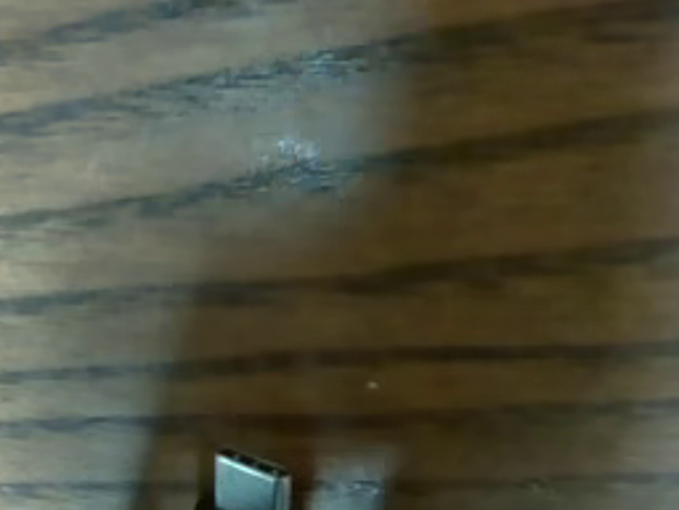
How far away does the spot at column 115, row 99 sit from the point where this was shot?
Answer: about 76 mm
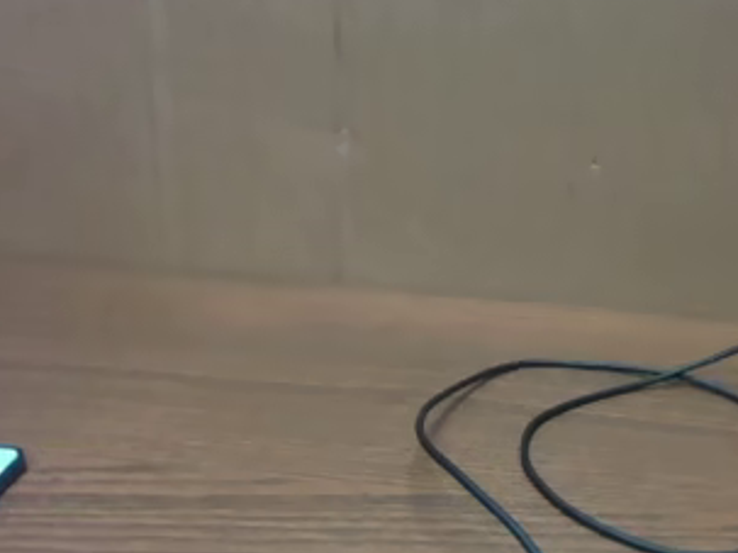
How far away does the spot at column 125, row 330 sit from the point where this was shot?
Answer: about 593 mm
